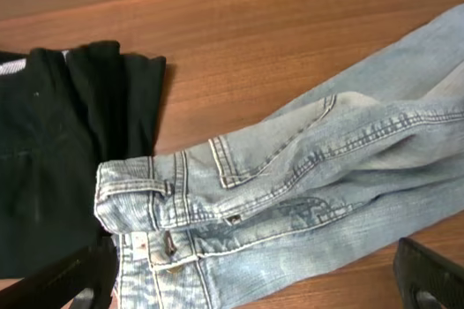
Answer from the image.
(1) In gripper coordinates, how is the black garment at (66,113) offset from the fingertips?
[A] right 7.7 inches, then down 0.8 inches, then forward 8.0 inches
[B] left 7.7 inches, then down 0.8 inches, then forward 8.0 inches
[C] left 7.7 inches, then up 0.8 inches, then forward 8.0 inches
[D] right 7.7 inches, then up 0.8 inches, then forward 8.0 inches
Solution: [B] left 7.7 inches, then down 0.8 inches, then forward 8.0 inches
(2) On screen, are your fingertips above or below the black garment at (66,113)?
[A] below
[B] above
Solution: [A] below
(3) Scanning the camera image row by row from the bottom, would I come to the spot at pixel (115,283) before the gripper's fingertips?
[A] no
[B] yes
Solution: [B] yes
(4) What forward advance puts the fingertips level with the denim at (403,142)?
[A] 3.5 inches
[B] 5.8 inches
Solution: [B] 5.8 inches
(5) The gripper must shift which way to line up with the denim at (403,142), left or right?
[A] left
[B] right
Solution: [B] right
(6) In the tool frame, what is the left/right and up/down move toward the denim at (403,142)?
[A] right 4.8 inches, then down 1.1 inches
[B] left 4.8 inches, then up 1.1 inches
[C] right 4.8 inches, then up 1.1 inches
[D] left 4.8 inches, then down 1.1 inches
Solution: [A] right 4.8 inches, then down 1.1 inches
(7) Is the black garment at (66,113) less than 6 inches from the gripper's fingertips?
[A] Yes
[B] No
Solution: [B] No
